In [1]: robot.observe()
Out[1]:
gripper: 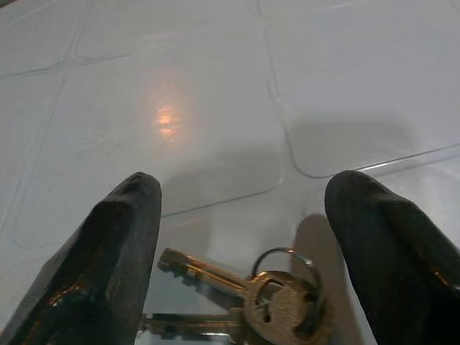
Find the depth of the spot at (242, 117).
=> about 147 mm
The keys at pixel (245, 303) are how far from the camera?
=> about 94 mm
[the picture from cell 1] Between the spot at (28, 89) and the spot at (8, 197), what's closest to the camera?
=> the spot at (8, 197)
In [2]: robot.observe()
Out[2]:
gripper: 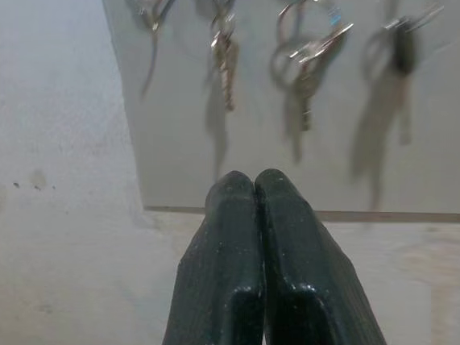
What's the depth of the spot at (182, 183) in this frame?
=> about 312 mm
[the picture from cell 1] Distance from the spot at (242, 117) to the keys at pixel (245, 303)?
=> about 82 mm
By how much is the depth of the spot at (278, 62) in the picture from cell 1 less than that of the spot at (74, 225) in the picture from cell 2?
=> 216 mm
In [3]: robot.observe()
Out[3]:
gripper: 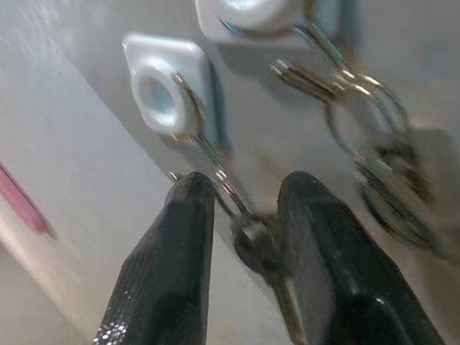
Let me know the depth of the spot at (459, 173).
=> about 80 mm
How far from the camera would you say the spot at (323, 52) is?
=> about 82 mm
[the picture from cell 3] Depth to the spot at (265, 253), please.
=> about 131 mm
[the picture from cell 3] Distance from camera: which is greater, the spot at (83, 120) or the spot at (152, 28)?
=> the spot at (83, 120)
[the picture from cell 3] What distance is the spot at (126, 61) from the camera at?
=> about 139 mm
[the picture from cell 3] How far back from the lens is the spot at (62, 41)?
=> about 173 mm
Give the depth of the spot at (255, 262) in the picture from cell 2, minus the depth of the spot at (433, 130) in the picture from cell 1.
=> -73 mm
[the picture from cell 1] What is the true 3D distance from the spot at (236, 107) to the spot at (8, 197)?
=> about 104 mm
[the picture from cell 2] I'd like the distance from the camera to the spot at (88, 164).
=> about 349 mm
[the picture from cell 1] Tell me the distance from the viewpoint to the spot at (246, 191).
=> about 124 mm
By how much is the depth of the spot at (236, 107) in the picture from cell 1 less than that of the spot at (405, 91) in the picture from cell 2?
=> 74 mm
